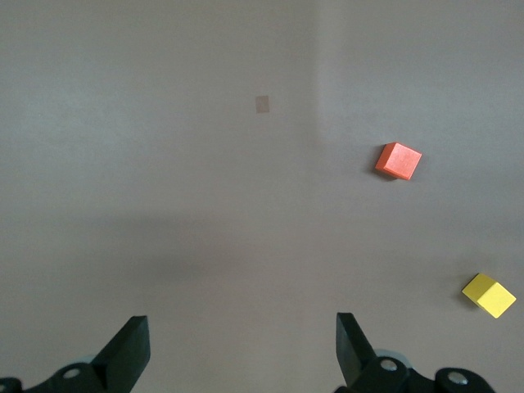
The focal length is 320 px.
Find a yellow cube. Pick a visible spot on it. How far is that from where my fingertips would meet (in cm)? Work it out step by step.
Where the fingertips would meet: pixel (244, 320), depth ≈ 16.4 cm
Yellow cube: pixel (489, 295), depth ≈ 55.3 cm
Ahead = object depth − fingertip depth = 55.3 − 16.4 = 38.9 cm
Right of the fingertips ≈ 40.6 cm
Down from the fingertips ≈ 10.5 cm
Total distance = √(ahead² + right² + down²) = √(38.9² + 40.6² + 10.5²) = 57.2 cm
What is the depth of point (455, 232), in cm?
58.8
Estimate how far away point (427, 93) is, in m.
0.560
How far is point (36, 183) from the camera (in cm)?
59.6
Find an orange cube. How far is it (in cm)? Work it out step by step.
Location: (399, 160)
Opposite edges: (381, 153), (414, 169)
Size in pixels = √((414 − 381)² + (169 − 153)²) = 37 px
Real size ≈ 6.1 cm
Depth = focal length × real size ÷ size in pixels = 320 × 6.1 ÷ 37 = 52.8 cm
